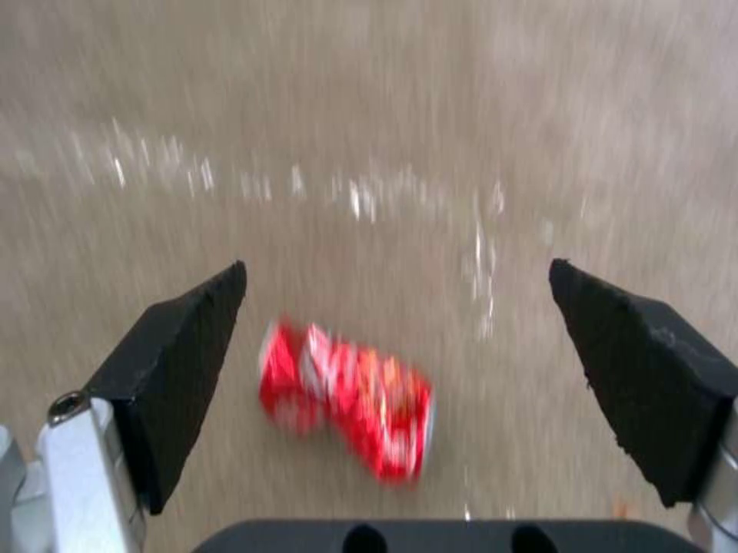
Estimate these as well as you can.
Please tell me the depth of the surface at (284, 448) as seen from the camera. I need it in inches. approximately 11.5 in
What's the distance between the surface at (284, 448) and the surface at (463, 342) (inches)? approximately 6.8 in
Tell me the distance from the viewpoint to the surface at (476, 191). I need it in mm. approximately 409 mm
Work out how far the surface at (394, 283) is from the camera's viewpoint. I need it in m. approximately 0.356 m
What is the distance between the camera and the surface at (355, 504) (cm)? approximately 28.8 cm
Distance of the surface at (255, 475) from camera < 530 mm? yes
